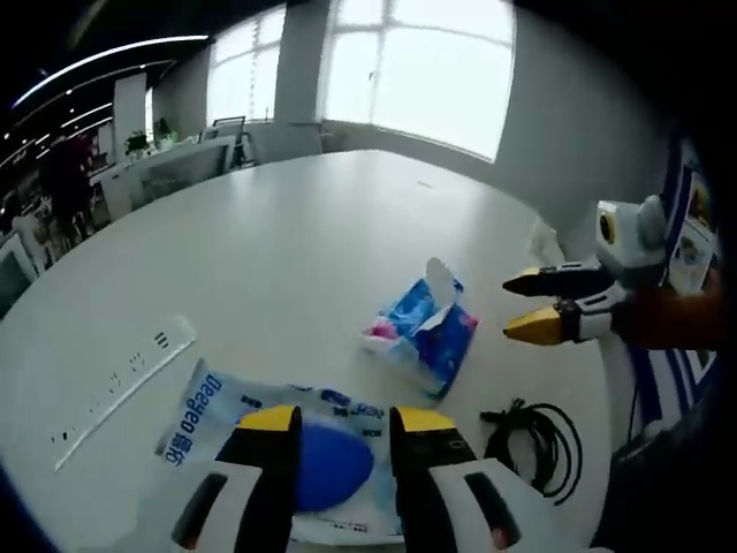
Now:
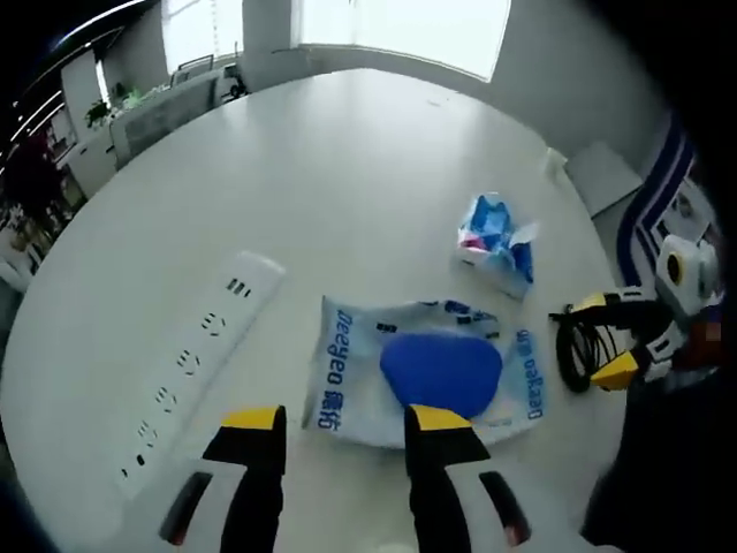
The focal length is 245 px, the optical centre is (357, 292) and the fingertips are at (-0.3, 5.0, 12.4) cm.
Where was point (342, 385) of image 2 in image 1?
[192, 434]
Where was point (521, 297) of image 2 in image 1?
[439, 395]
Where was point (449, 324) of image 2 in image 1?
[324, 412]
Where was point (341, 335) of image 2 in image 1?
[202, 395]
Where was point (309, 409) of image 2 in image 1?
[162, 443]
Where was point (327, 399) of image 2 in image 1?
[177, 439]
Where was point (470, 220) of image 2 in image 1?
[394, 306]
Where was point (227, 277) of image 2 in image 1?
[157, 330]
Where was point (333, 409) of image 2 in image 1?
[181, 449]
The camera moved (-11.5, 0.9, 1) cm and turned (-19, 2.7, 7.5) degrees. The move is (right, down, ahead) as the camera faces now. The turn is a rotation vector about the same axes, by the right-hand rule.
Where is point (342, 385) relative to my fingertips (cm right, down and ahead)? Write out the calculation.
Match in image 1: (192, 434)
Lens distortion: too large to triangulate
Estimated depth ≈ 16.5 cm
Right of the camera ≈ -1.1 cm
Down from the camera ≈ 6.5 cm
Offset = (right, down, depth) − fingertips = (-1.1, 6.5, 16.5) − (-0.3, 5.0, 12.4) = (-0.8, 1.5, 4.1) cm
Between the fingers? no
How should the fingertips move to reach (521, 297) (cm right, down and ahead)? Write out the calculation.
Match in image 1: (439, 395)
Lens distortion: too large to triangulate
Estimated depth ≈ 23.7 cm
Right of the camera ≈ 18.9 cm
Down from the camera ≈ 0.5 cm
Offset = (right, down, depth) − fingertips = (18.9, 0.5, 23.7) − (-0.3, 5.0, 12.4) = (19.2, -4.5, 11.3) cm
Between the fingers? no
